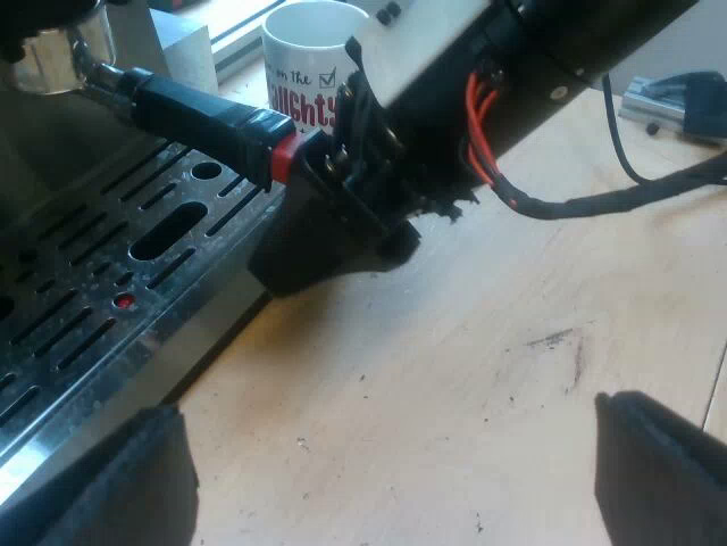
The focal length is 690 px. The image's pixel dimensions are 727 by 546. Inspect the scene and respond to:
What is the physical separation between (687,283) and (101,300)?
36.1 cm

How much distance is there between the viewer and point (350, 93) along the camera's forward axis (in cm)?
27.7

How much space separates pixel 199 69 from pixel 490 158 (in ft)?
1.189

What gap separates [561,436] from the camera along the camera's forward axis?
0.371 meters

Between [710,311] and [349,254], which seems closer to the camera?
[349,254]

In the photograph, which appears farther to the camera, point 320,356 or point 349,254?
point 320,356

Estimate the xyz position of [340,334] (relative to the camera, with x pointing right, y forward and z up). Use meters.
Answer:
(-0.020, 0.419, -0.027)

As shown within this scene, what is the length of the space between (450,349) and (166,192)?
19.7 centimetres

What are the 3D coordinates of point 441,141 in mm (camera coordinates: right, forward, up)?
(26, 262, 57)

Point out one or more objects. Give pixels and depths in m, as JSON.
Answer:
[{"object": "pale wooden table", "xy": [454, 375], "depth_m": 0.398}, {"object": "slotted steel drip tray", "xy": [102, 262], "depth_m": 0.379}, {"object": "steel espresso machine", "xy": [30, 148], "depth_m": 0.390}, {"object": "round metal holder", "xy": [46, 63], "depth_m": 0.305}, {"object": "white mug", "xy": [307, 63], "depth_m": 0.484}]

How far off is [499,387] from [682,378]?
0.350 ft

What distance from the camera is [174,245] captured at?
1.282 feet

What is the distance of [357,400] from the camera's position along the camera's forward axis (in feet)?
1.261

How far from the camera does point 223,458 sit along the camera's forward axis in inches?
14.06

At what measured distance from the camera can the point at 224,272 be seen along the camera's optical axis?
1.243ft

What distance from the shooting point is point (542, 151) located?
56.2 cm

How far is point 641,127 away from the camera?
0.591 meters

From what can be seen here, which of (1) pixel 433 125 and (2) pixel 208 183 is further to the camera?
(2) pixel 208 183
